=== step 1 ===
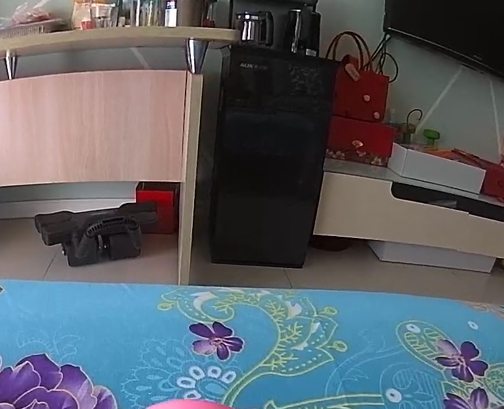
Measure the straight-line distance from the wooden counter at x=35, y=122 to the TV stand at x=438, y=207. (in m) 1.5
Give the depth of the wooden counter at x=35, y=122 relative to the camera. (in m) 1.2
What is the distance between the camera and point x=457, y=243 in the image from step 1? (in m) 1.5
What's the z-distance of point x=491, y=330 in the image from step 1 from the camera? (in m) 0.4
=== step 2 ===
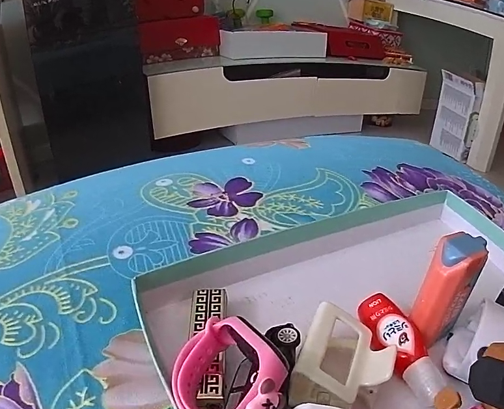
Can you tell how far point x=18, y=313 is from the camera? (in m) 0.2
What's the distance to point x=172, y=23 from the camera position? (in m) 1.3
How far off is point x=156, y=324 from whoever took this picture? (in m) 0.2
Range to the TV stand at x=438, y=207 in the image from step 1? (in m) 1.4
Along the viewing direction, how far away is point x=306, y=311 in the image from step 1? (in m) 0.4
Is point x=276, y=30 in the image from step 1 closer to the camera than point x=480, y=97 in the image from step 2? Yes.
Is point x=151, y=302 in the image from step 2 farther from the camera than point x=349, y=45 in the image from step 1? No.
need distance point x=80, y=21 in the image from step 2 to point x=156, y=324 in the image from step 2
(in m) 1.1
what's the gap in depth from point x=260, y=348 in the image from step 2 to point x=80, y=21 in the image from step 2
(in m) 0.8
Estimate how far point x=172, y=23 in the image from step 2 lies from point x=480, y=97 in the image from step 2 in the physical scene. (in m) 1.3
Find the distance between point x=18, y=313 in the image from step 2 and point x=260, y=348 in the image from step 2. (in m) 0.2
